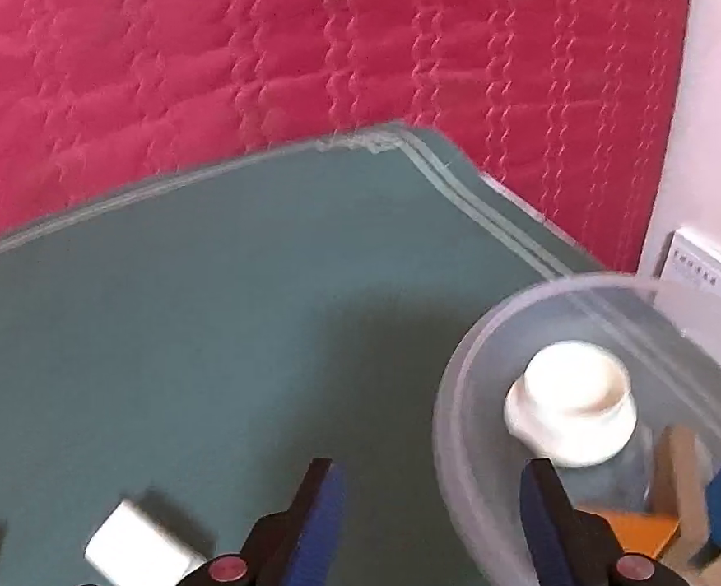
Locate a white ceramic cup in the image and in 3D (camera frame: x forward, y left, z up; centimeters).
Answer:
(570,401), at (21.0, -9.4, -4.8)

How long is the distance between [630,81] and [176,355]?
0.71 m

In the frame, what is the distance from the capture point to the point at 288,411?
9.66 inches

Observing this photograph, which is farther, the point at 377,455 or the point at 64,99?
the point at 64,99

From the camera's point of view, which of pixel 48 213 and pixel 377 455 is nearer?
pixel 377 455

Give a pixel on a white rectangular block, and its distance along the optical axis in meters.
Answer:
(137, 549), 0.166 meters

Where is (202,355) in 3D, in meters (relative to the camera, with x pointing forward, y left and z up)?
(0.279, 0.091, -0.034)

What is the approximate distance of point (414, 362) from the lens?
0.877 ft

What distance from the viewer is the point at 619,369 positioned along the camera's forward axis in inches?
8.58

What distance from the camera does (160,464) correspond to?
0.730 feet

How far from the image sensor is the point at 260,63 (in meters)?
0.47

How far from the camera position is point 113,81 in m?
0.43

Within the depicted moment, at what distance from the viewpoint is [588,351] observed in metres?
0.23

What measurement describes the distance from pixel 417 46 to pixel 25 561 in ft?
1.86

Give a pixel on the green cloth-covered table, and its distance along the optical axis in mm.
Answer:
(120, 370), 274 mm

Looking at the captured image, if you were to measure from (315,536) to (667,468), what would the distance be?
163 millimetres

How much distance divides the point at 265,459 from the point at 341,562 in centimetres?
6.3

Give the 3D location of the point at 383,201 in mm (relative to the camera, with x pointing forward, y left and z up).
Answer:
(409, -17, 75)

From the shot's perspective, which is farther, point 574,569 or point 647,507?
point 647,507

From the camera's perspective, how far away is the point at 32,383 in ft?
0.88
